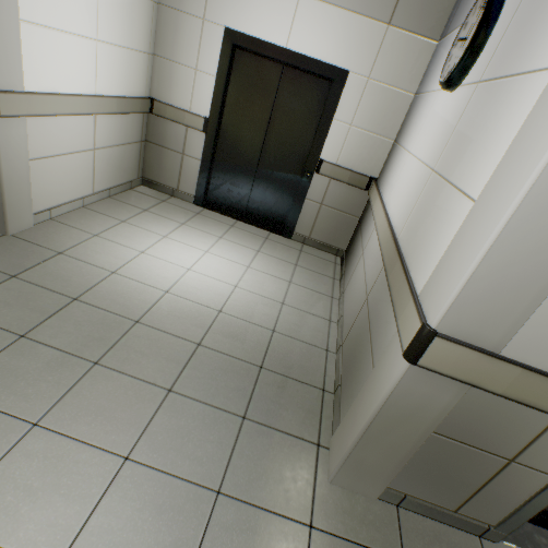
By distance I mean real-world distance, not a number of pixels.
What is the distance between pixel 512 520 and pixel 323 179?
3.92 meters

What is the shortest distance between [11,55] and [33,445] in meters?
2.73

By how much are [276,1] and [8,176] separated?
3.27m

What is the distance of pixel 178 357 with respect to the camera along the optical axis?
7.98ft

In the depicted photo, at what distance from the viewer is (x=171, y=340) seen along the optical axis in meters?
2.57

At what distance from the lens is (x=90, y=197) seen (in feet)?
13.4

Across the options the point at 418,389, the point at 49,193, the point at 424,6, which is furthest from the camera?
the point at 424,6

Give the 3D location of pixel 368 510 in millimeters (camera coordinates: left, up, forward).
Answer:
(-525, -1319, 1836)

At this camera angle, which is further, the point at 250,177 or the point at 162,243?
the point at 250,177

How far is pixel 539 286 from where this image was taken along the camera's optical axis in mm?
1261

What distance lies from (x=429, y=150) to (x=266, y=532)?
261cm

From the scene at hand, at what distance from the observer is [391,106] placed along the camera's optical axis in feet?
13.9

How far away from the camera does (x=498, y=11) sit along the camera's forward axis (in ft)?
7.14

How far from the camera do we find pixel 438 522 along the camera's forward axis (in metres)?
1.89

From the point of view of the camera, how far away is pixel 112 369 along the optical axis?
7.15 ft

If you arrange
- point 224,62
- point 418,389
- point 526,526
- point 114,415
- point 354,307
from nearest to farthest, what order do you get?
point 418,389, point 114,415, point 526,526, point 354,307, point 224,62

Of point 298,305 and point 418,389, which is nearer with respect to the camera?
point 418,389

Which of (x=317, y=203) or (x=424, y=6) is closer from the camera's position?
(x=424, y=6)

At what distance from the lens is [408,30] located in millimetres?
3930

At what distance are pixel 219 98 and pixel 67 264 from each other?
2.79m

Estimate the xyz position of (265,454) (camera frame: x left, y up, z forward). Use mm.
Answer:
(48, -1061, 1958)

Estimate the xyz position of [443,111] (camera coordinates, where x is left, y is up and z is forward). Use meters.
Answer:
(-1.21, 1.14, 2.60)

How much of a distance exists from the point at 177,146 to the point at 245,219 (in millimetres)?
1314
